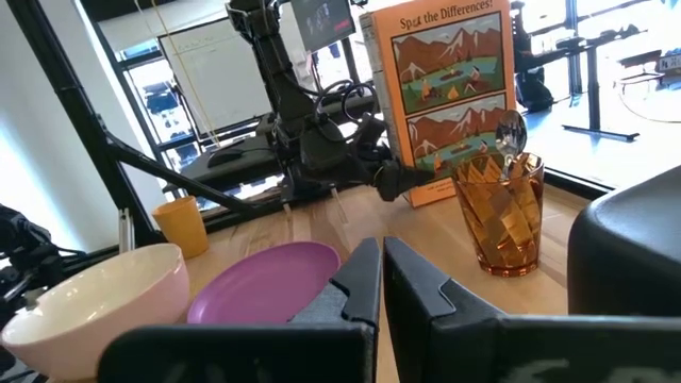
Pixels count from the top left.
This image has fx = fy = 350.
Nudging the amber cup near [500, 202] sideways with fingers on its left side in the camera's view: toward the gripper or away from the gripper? away from the gripper
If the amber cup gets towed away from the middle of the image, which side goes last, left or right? left
